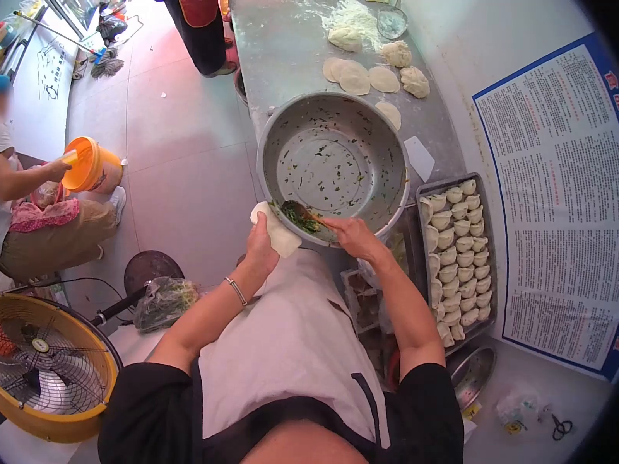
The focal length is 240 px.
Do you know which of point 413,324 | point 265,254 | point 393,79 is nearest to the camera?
point 413,324

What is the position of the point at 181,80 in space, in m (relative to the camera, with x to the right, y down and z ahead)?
(-0.803, -0.985, 1.154)

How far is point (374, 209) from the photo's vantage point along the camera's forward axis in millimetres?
657

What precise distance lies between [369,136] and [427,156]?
0.849 ft

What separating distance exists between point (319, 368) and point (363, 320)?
1.127 metres

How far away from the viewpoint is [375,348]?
133.2 centimetres

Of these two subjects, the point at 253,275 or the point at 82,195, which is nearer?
the point at 253,275

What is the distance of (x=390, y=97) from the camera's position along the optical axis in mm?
718

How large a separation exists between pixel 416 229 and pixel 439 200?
0.392ft

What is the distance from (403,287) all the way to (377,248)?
0.089 m

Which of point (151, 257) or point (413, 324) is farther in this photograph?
point (151, 257)

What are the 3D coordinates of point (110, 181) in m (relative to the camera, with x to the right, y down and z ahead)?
(-1.120, -0.288, 0.989)

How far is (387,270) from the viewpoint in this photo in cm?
42.2

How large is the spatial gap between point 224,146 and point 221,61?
58.4cm

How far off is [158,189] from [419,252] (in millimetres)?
1390

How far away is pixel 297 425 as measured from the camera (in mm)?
164

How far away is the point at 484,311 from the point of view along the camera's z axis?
0.739 meters

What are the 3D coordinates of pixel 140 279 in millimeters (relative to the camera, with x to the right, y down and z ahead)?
(-967, 285, 1116)

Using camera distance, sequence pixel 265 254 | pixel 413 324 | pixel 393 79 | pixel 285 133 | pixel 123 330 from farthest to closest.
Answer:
pixel 123 330, pixel 393 79, pixel 285 133, pixel 265 254, pixel 413 324

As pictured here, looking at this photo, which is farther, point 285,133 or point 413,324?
point 285,133

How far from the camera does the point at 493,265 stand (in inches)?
28.78

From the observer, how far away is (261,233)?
446 millimetres

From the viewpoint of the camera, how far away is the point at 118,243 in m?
1.113
